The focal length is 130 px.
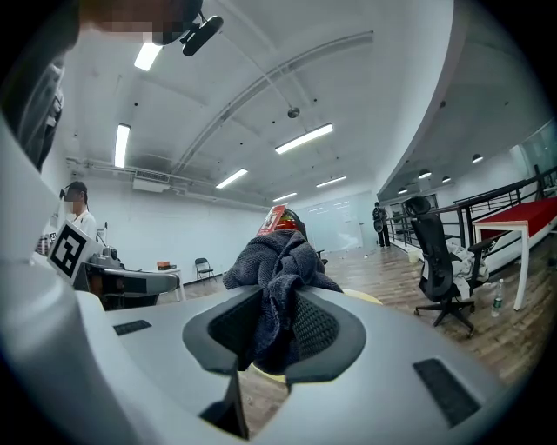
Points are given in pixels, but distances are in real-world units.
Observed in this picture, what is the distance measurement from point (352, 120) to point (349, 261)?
3.980 meters

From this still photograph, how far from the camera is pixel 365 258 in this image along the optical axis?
332.2cm

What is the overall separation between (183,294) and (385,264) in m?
4.321

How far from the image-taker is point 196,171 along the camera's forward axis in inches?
156.30

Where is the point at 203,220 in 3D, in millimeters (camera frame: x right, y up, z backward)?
(-2657, 21, -4396)

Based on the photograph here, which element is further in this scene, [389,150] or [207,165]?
[207,165]

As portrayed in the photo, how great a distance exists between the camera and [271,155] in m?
4.028

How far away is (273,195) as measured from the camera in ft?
22.582

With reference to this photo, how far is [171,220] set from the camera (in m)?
3.458

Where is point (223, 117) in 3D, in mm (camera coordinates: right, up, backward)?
(-1044, 2017, -2075)

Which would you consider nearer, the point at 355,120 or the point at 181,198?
the point at 355,120

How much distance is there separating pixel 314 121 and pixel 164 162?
13.459ft

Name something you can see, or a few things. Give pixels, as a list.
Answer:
- fire extinguisher [292, 218]
- cloth [278, 262]

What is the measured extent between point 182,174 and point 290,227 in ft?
15.357

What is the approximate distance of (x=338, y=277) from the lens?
2560 millimetres

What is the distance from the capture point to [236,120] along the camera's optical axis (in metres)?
2.448

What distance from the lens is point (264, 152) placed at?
3.827m

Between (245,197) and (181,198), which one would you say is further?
(245,197)
